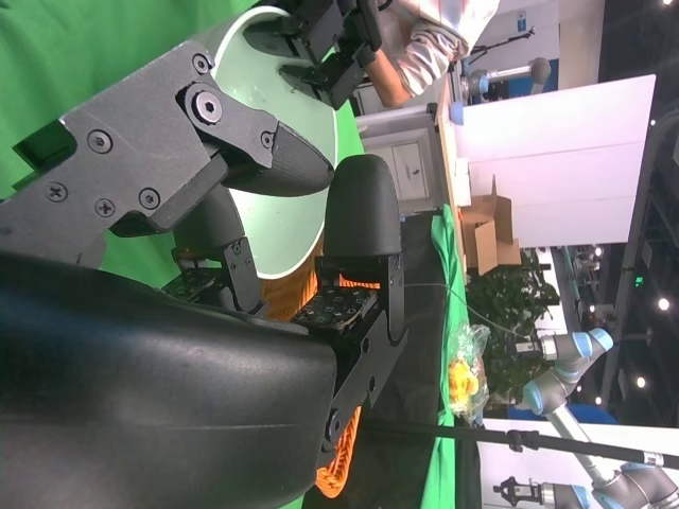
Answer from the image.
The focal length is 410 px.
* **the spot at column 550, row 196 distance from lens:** 2.451 meters
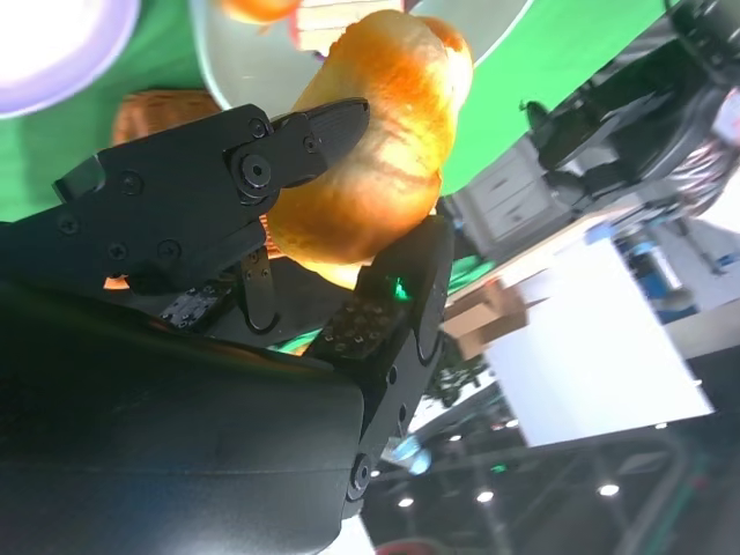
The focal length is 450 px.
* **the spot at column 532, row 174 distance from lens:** 2.081 meters
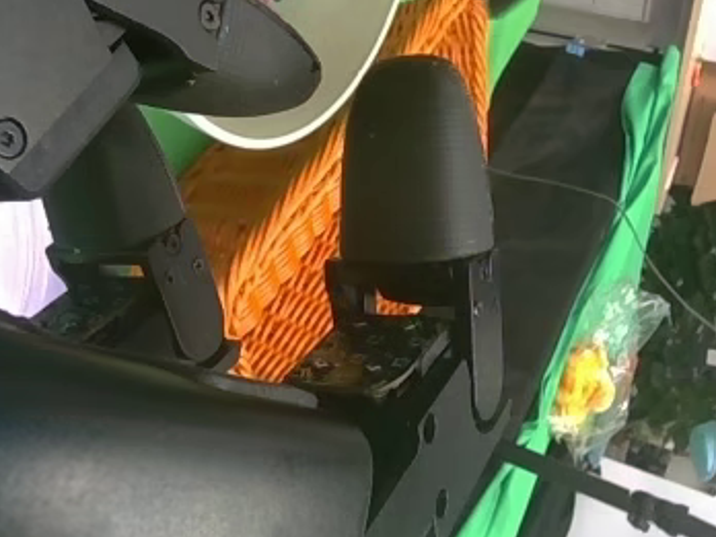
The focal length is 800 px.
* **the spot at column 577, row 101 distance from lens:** 1.288 meters
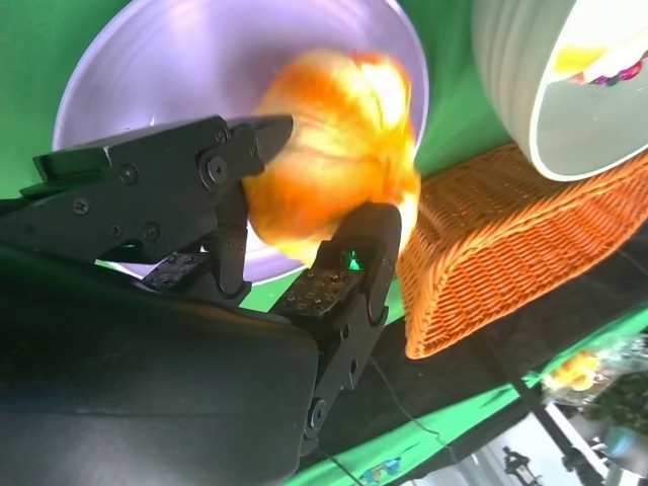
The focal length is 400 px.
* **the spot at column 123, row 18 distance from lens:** 0.150 meters
